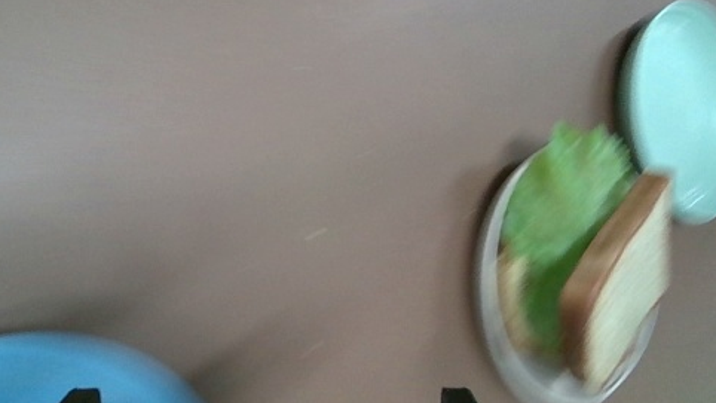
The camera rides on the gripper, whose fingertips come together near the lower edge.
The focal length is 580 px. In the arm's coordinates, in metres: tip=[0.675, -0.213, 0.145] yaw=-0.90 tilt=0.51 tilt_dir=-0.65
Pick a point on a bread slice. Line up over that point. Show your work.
Bread slice: at (617, 284)
Spot straight below the gripper: (152, 315)
Error right in the picture ≈ 0.283 m
Error up in the picture ≈ -0.002 m
Picture right, in the arm's axes = (cos(yaw), sin(yaw)) = (cos(-0.90), sin(-0.90)) = (0.622, -0.783)
Picture up, in the arm's axes = (-sin(yaw), cos(yaw)) = (0.783, 0.622)
Move = error right × picture right + error up × picture up = 0.283 × (0.622, -0.783) + (-0.002) × (0.783, 0.622) = (0.174, -0.223) m
Goal = tip + move = (0.675, -0.213) + (0.174, -0.223) = (0.849, -0.436) m
Length of the move = √(0.174² + (-0.223)²) = 0.283 m
Lined up already (within 0.02 m)? 0.283 ≥ 0.02, so no
